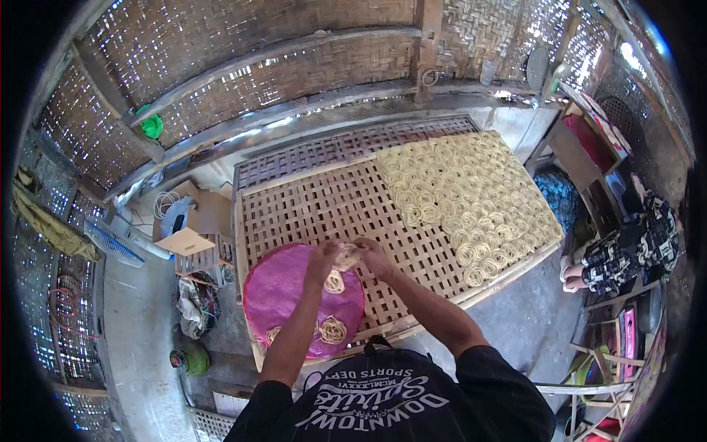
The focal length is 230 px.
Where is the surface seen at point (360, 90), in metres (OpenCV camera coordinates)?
(0.024, -0.549, 0.868)

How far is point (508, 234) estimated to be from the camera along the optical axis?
657 mm

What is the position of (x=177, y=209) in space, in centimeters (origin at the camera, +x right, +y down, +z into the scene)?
(-84.5, -3.8, 83.1)

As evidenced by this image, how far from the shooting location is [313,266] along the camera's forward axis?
0.495m

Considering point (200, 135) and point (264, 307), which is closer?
point (264, 307)

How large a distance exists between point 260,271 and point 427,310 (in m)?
0.493

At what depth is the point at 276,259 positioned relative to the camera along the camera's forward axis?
65.4cm

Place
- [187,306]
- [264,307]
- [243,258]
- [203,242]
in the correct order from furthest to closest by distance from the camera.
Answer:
[187,306]
[203,242]
[243,258]
[264,307]

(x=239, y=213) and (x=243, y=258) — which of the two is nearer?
(x=243, y=258)

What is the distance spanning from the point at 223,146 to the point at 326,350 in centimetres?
94.5

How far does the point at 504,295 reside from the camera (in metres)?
1.167

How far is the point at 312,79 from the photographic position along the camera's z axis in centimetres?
79.5

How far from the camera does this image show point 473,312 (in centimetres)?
115.6

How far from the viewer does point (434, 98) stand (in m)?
0.975

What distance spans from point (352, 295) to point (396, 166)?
18.57 inches

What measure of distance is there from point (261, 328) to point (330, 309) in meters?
0.215

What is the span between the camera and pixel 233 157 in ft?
3.030

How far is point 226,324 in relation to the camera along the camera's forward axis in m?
1.189

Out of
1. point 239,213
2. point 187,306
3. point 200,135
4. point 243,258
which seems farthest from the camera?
point 187,306

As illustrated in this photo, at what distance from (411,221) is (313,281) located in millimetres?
381

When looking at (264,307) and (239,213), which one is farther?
(239,213)

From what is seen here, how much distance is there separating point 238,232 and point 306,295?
41.2 cm

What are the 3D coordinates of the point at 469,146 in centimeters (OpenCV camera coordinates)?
(48.2, -29.8, 83.1)
